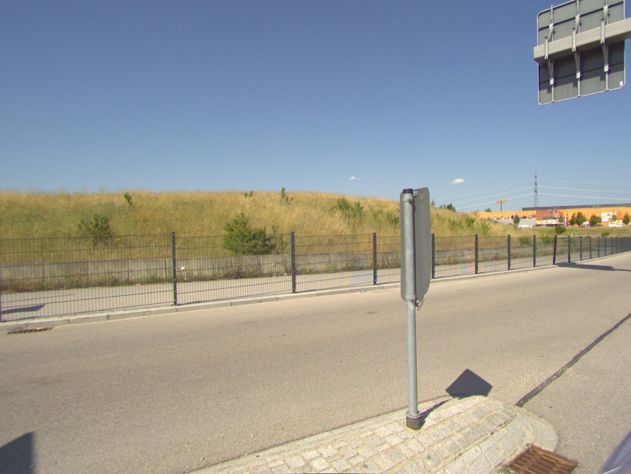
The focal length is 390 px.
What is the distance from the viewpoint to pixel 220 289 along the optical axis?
33.1 feet

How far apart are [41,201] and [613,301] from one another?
2421cm

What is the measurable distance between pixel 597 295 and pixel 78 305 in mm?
11623

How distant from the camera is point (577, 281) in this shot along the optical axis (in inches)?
470

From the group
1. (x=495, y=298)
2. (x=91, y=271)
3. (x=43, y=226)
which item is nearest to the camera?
(x=495, y=298)

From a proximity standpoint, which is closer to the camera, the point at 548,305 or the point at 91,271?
the point at 548,305

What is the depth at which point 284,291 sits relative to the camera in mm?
9511

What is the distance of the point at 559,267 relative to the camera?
54.4ft

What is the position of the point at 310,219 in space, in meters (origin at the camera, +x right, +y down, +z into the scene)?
(-0.25, -0.97, 22.89)

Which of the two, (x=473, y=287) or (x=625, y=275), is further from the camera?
(x=625, y=275)

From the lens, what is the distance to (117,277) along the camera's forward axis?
37.7 feet

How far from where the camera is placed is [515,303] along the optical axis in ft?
26.3

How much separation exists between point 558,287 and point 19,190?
23.4 meters

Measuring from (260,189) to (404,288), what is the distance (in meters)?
27.7

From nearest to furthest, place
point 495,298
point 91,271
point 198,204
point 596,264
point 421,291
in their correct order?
point 495,298 < point 421,291 < point 91,271 < point 596,264 < point 198,204

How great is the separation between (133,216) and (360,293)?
44.4 ft

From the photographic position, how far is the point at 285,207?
25981 millimetres

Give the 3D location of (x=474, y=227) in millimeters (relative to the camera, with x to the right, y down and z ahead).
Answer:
(15823, -906, 38244)

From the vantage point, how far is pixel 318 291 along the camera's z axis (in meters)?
8.87

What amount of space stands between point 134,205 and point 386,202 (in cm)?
2479

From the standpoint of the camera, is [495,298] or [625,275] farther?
[625,275]

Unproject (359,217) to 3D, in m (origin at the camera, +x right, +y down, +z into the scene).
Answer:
(2.90, -1.25, 25.70)

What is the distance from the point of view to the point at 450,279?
11773 millimetres
